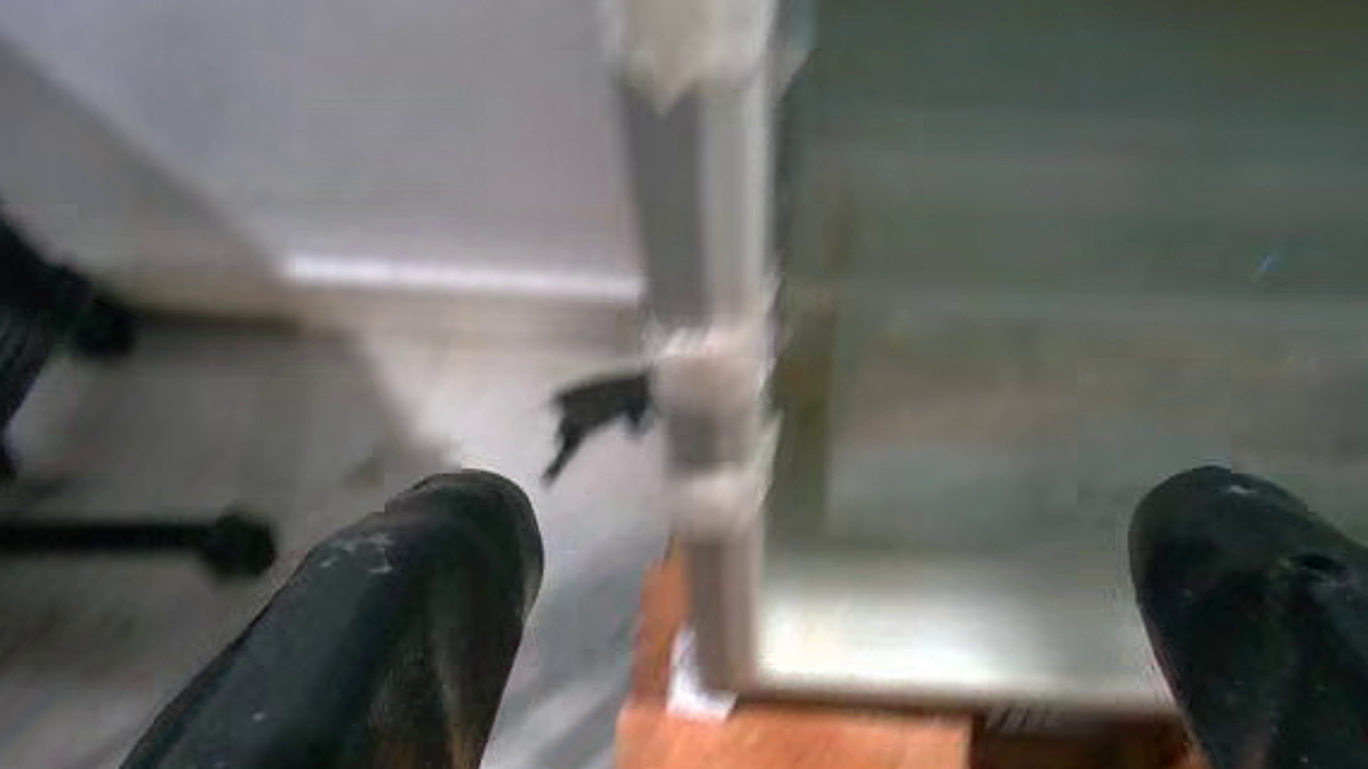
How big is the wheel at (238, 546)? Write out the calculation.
Physical span ≈ 5.5 cm
Edge pixels: (238, 513), (238, 577)
Span in pixels = 577 - 513 = 64 px
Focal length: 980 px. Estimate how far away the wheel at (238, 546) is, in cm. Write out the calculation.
Depth = focal length * physical span / span in pixels = 980 * 5.5 / 64 = 84.2 cm
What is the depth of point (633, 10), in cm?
19.6
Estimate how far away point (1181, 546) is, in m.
0.089
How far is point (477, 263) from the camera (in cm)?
88.8
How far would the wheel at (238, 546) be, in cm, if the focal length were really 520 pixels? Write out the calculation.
Depth = focal length * physical span / span in pixels = 520 * 5.5 / 64 = 44.7 cm
